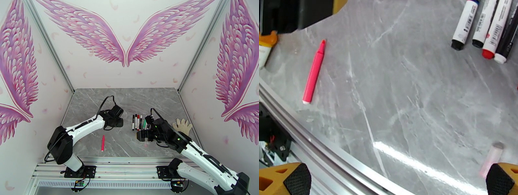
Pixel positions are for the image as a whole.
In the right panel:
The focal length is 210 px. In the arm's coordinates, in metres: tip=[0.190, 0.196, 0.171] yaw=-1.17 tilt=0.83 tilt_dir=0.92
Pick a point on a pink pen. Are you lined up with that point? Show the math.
Pink pen: at (314, 70)
Where the gripper would land if lowered straight down: (467, 141)
Offset right in the picture ≈ -0.260 m
Offset up in the picture ≈ 0.116 m
Picture right, in the arm's axes = (cos(yaw), sin(yaw)) = (cos(-1.17), sin(-1.17)) = (0.390, -0.921)
Picture up, in the arm's axes = (-sin(yaw), cos(yaw)) = (0.921, 0.390)
Move = offset right · picture right + offset up · picture up = -0.260 · (0.390, -0.921) + 0.116 · (0.921, 0.390) = (0.005, 0.285) m
New position = tip + move = (0.190, 0.196) + (0.005, 0.285) = (0.195, 0.481) m
Distance to move = √(0.005² + 0.285²) = 0.285 m
Lined up (within 0.02 m)? 0.285 ≥ 0.02, so no
